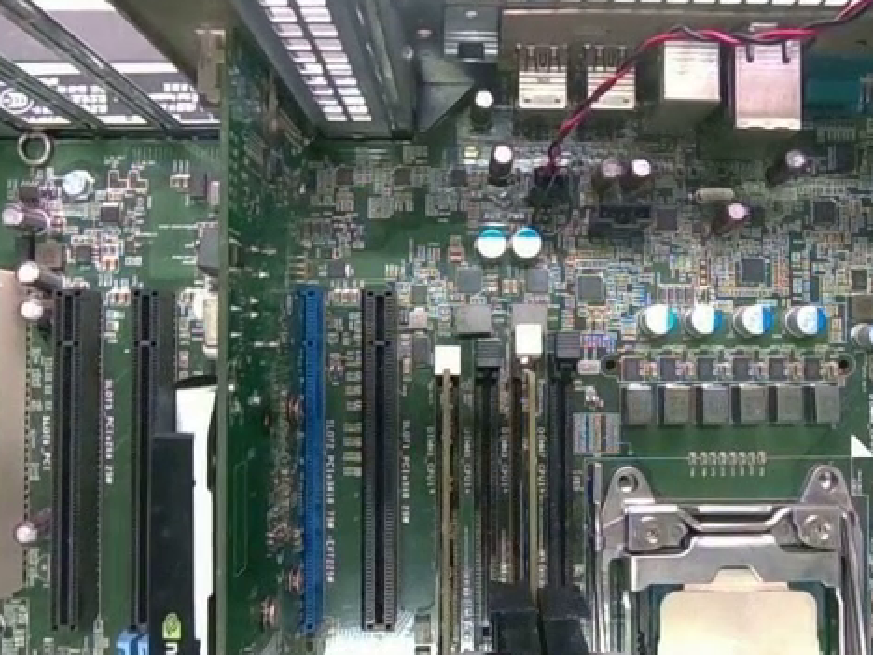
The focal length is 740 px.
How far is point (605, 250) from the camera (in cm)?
20.7
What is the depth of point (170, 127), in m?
0.20
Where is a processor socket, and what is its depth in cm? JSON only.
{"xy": [737, 624], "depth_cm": 19.7}
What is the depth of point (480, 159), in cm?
20.7
